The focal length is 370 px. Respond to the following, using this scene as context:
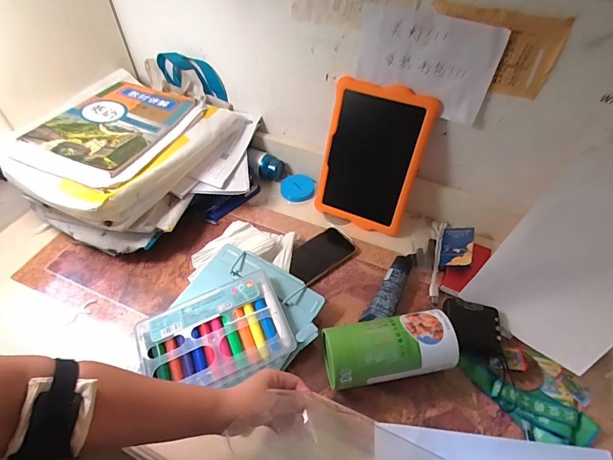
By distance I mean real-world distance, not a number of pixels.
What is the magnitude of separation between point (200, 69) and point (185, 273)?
1.392 ft

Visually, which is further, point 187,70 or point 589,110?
point 187,70

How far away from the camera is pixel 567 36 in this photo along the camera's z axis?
1.543ft

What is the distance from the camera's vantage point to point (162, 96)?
29.48 inches

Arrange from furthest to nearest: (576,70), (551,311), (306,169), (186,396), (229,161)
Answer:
(306,169)
(229,161)
(551,311)
(576,70)
(186,396)

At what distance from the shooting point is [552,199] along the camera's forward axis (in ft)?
1.761

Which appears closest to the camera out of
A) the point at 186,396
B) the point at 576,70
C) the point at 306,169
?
the point at 186,396

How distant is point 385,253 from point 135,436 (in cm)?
48.8

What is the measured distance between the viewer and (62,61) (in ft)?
2.330

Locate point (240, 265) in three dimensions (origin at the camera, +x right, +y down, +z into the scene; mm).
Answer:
(-114, 62, 629)

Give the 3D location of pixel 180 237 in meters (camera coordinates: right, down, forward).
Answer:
(-0.265, 0.017, 0.767)

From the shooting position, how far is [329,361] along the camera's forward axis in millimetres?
501

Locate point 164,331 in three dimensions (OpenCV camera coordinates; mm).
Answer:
(-214, 153, 553)

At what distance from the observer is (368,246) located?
707mm

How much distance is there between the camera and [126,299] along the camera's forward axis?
2.080 ft

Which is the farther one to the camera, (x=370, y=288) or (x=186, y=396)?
(x=370, y=288)

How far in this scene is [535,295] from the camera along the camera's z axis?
1.854 feet

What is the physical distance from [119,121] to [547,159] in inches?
29.37

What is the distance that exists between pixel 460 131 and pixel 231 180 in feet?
1.384

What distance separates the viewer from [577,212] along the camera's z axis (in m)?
0.524

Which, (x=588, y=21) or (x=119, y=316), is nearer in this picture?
(x=588, y=21)

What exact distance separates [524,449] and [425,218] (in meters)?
0.424

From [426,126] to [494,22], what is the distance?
171 mm
